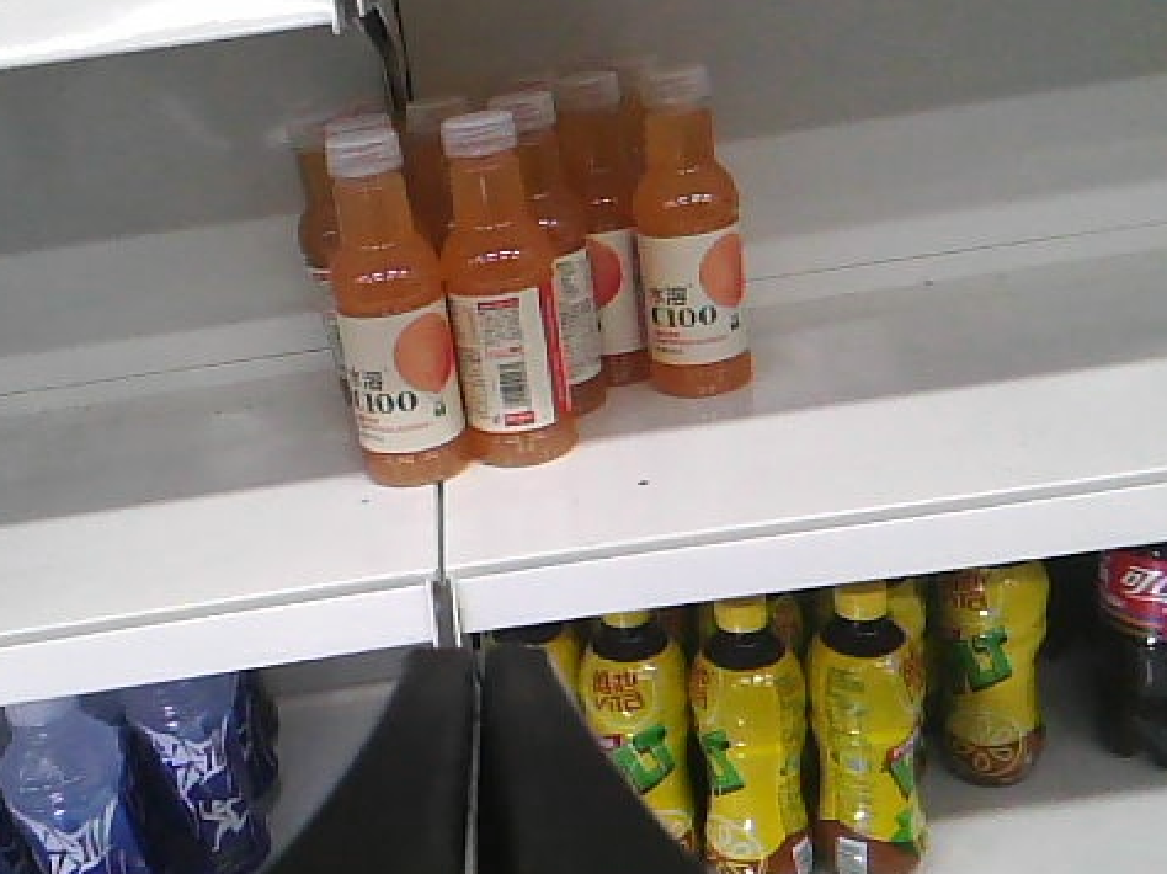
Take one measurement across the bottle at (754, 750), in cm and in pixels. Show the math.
Physical size: about 5.7 cm
Edges: (706, 754), (801, 748)
Size in pixels = sqrt((801 - 706)^2 + (754 - 748)^2) = 95 px
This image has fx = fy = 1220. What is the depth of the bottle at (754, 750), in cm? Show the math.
Depth = focal length * physical size / size in pixels = 1220 * 5.7 / 95 = 73.2 cm
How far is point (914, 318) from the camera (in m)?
0.830
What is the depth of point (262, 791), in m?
0.893
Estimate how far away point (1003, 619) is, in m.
0.773
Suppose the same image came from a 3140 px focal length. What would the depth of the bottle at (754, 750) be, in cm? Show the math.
Depth = focal length * physical size / size in pixels = 3140 * 5.7 / 95 = 188.4 cm
